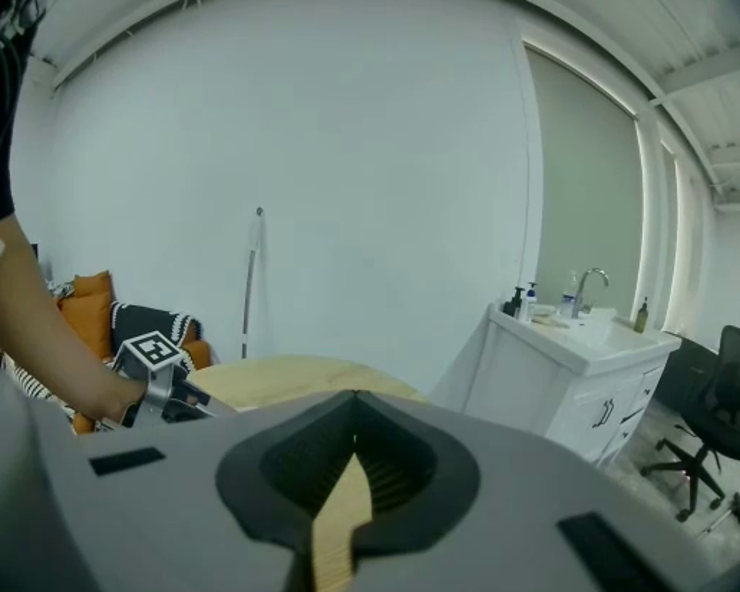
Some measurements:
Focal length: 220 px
<question>Checking: how far is the spot at pixel (386,118) from my camera right now?</question>
<answer>From where the picture was taken, the spot at pixel (386,118) is about 0.679 m away.</answer>
<question>Compute the depth of the spot at pixel (327,218) in camera coordinates.</question>
<answer>The image puts the spot at pixel (327,218) at a depth of 0.761 m.</answer>
<question>Which is nearer to the camera, would you say: the spot at pixel (408,377) or the spot at pixel (343,187)?</question>
<answer>In the depth comparison of the spot at pixel (408,377) and the spot at pixel (343,187), the closer one is the spot at pixel (343,187).</answer>
<question>The spot at pixel (293,341) is how far from the camera?</question>
<answer>From where the picture was taken, the spot at pixel (293,341) is about 0.862 m away.</answer>
<question>I'm wondering how far the spot at pixel (534,192) is from the spot at pixel (408,377).</question>
<answer>The spot at pixel (534,192) lies at a distance from the spot at pixel (408,377) of about 0.981 m.</answer>
<question>Compute the depth of the spot at pixel (534,192) in camera coordinates.</question>
<answer>The distance from the camera to the spot at pixel (534,192) is 0.754 m.</answer>
<question>Depth of the spot at pixel (498,310) from the viewer?</question>
<answer>Measured from the camera, the spot at pixel (498,310) is 0.821 m away.</answer>
